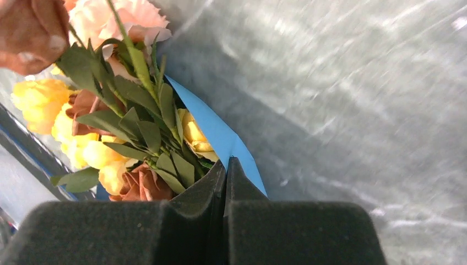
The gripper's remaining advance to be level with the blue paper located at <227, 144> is 0.6 in.
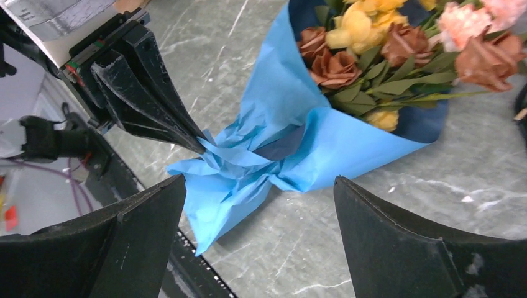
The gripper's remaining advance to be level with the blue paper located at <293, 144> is 5.0 in.
